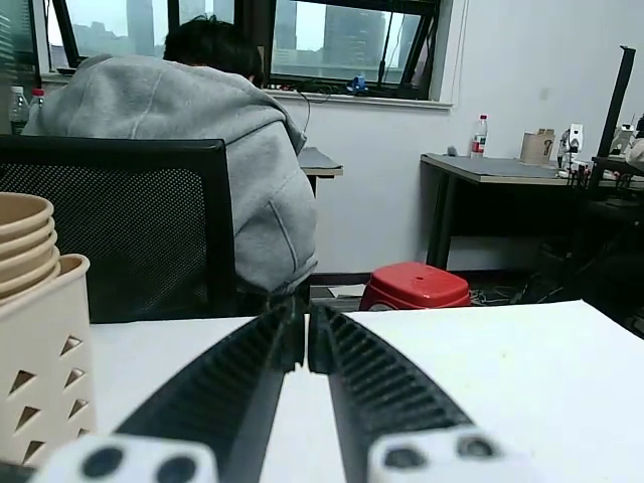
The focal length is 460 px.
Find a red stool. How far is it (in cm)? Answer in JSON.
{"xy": [404, 286], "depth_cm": 105.1}
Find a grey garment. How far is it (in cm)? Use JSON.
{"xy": [119, 98], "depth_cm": 57.1}
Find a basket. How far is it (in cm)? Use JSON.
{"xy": [47, 412], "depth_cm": 17.4}
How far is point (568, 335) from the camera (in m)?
0.439
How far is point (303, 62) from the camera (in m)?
1.563
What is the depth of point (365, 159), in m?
1.527
